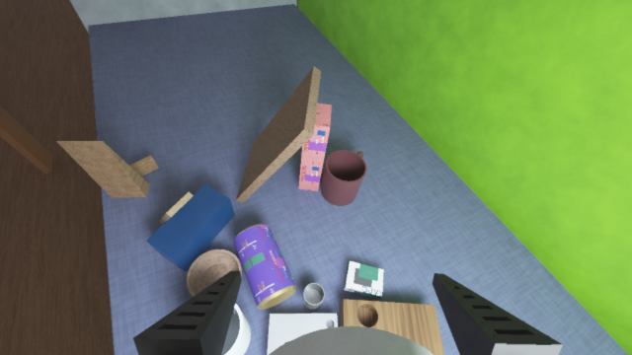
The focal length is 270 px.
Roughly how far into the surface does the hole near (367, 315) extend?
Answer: 25 millimetres
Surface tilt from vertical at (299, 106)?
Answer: 30°
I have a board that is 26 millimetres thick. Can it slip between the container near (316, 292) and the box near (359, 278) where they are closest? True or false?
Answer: True
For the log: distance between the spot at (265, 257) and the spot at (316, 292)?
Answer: 113 millimetres
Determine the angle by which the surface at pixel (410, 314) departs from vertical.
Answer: 90°
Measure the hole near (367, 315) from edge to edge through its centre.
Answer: 33 millimetres
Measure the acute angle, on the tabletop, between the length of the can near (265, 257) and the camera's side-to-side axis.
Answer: 62°
